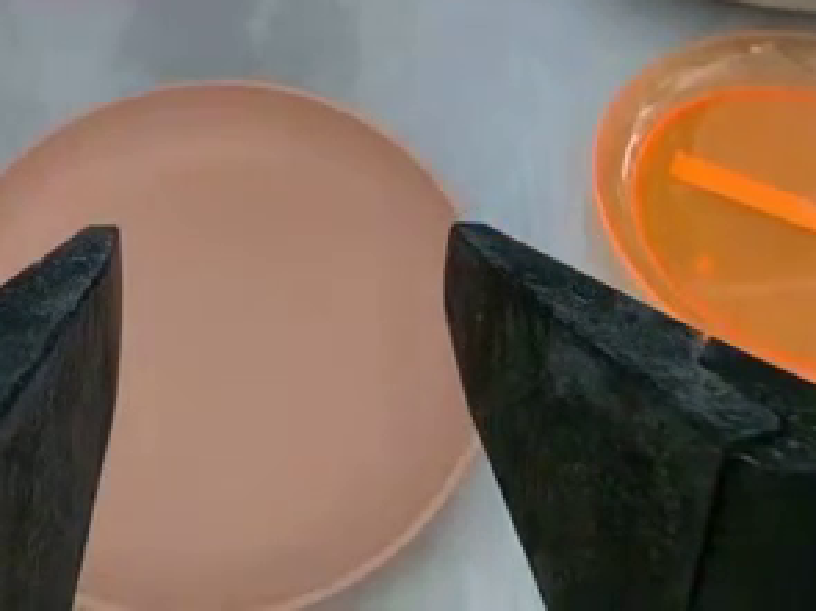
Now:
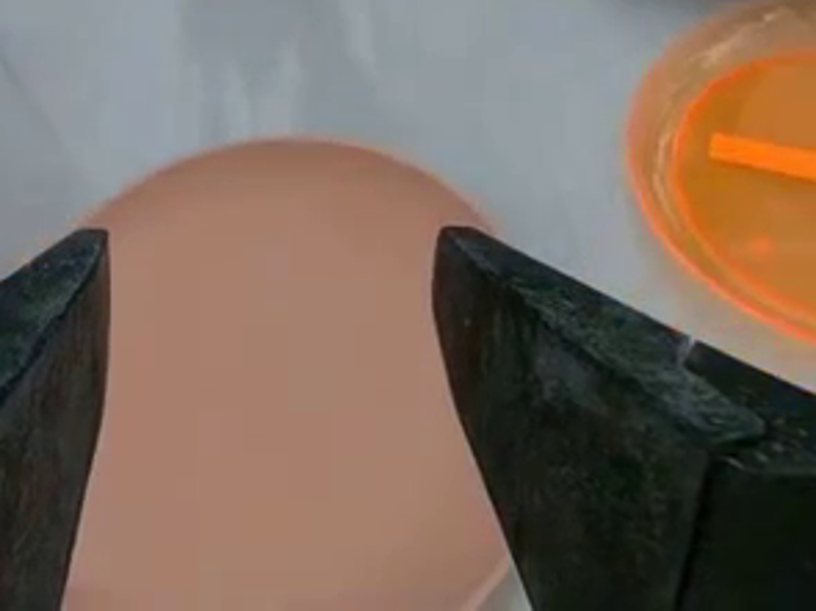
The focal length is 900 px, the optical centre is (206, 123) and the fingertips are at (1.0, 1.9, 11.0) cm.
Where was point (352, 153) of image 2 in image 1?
[325, 113]
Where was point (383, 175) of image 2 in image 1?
[354, 141]
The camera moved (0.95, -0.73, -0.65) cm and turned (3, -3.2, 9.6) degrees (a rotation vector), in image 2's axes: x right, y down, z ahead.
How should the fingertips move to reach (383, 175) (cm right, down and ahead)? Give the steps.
Same point in image 1: (354, 141)
Lens distortion: small
Without the rotation = (354, 141) rotated by (-3, 3.2, -9.6) degrees = (411, 159)
Disparity in x = 411 − 383 = 28 px
Pixels from centre = 411 − 206 = 205 px
Depth = (focal length × move right − pixels from centre × move ahead) / disparity = (900 × 0.95 − 205 × (-0.65)) / 28 = (855 − (-133.25)) / 28 = 988.25 / 28 = 35.3 cm
Right of the camera = (x − centre x) × depth / focal length = (383 − 206) × 35.3 / 900 = 6.9 cm
Down from the camera = (y − centre y) × depth / focal length = (175 − 123) × 35.3 / 900 = 2.0 cm
Offset = (right, down, depth) − fingertips = (6.9, 2.0, 35.3) − (1.0, 1.9, 11.0) = (5.9, 0.1, 24.3) cm
Would the fingertips close on that exact spot? no
